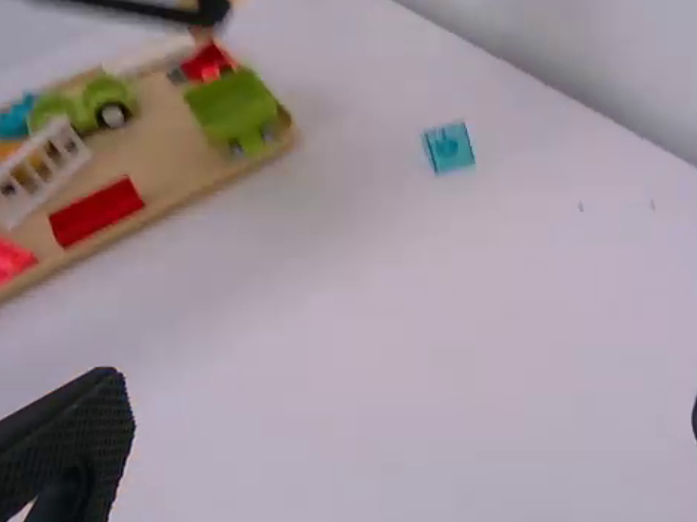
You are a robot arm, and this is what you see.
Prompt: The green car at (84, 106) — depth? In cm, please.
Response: That's 54.0 cm.

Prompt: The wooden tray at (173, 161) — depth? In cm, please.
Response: That's 50.2 cm.

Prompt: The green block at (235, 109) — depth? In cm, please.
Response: That's 48.4 cm.

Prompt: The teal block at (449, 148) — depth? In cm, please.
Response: That's 45.2 cm.

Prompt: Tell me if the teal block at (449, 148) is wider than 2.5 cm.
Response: yes

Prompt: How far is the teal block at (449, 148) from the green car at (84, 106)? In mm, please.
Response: Roughly 347 mm in a straight line.

